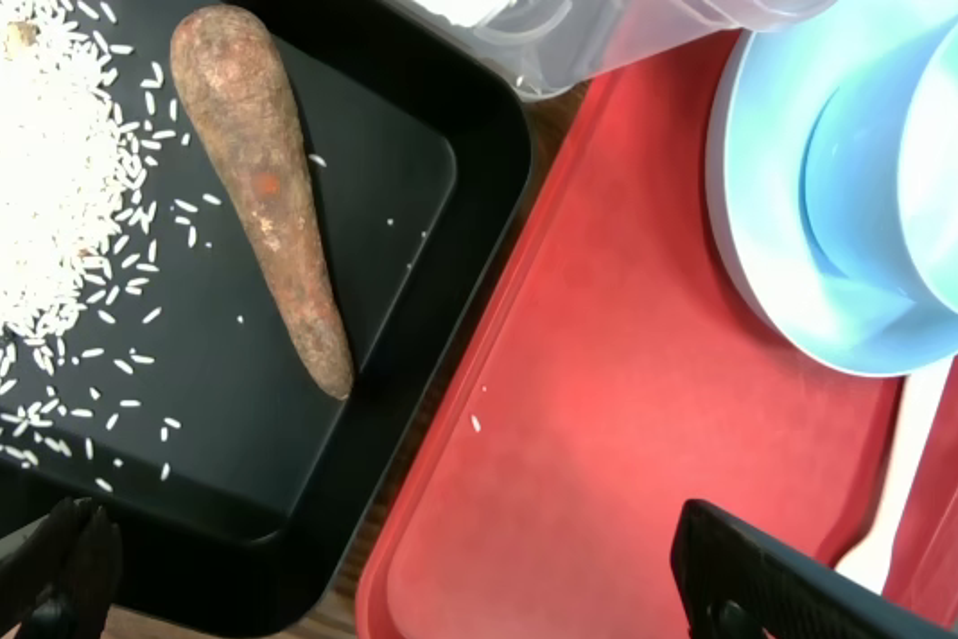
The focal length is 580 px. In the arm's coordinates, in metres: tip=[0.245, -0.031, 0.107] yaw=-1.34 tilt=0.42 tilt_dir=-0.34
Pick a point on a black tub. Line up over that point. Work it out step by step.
Black tub: pixel (241, 528)
Spot straight below the gripper: (317, 390)
Error right in the image ≈ -0.027 m
Error up in the image ≈ -0.052 m
Image right, in the arm's axes = (cos(yaw), sin(yaw)) = (cos(-1.34), sin(-1.34)) = (0.229, -0.973)
Image up, in the arm's axes = (-sin(yaw), cos(yaw)) = (0.973, 0.229)
Move = error right × image right + error up × image up = -0.027 × (0.229, -0.973) + (-0.052) × (0.973, 0.229) = (-0.057, 0.014) m
Goal = tip + move = (0.245, -0.031) + (-0.057, 0.014) = (0.188, -0.017) m
Length of the move = √((-0.057)² + 0.014²) = 0.059 m
Already lined up (within 0.02 m)? 0.059 ≥ 0.02, so no
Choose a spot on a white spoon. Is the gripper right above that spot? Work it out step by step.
White spoon: pixel (863, 564)
Spot straight below the gripper: (317, 390)
Error right in the image ≈ 0.259 m
Error up in the image ≈ -0.097 m
Image right, in the arm's axes = (cos(yaw), sin(yaw)) = (cos(-1.34), sin(-1.34)) = (0.229, -0.973)
Image up, in the arm's axes = (-sin(yaw), cos(yaw)) = (0.973, 0.229)
Move = error right × image right + error up × image up = 0.259 × (0.229, -0.973) + (-0.097) × (0.973, 0.229) = (-0.035, -0.274) m
Goal = tip + move = (0.245, -0.031) + (-0.035, -0.274) = (0.210, -0.305) m
Length of the move = √((-0.035)² + (-0.274)²) = 0.276 m
Lined up (within 0.02 m)? 0.276 ≥ 0.02, so no
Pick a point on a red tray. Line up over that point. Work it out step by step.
Red tray: pixel (635, 402)
Spot straight below the gripper: (317, 390)
Error right in the image ≈ 0.134 m
Error up in the image ≈ -0.013 m
Image right, in the arm's axes = (cos(yaw), sin(yaw)) = (cos(-1.34), sin(-1.34)) = (0.229, -0.973)
Image up, in the arm's axes = (-sin(yaw), cos(yaw)) = (0.973, 0.229)
Move = error right × image right + error up × image up = 0.134 × (0.229, -0.973) + (-0.013) × (0.973, 0.229) = (0.018, -0.133) m
Goal = tip + move = (0.245, -0.031) + (0.018, -0.133) = (0.263, -0.164) m
Length of the move = √(0.018² + (-0.133)²) = 0.134 m
Already lined up (within 0.02 m)? 0.134 ≥ 0.02, so no
